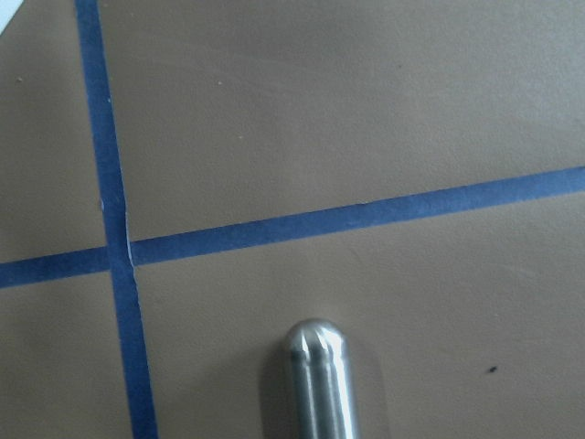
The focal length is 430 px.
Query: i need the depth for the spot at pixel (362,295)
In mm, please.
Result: Around 167 mm.
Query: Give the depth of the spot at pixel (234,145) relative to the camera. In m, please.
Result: Around 0.172 m.
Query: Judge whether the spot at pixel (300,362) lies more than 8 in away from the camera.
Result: No.
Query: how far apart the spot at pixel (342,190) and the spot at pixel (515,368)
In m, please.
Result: Around 0.096 m.
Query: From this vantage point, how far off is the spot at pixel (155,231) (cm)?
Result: Around 17.0 cm.
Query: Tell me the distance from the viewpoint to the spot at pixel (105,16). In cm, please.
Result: Around 17.7 cm.
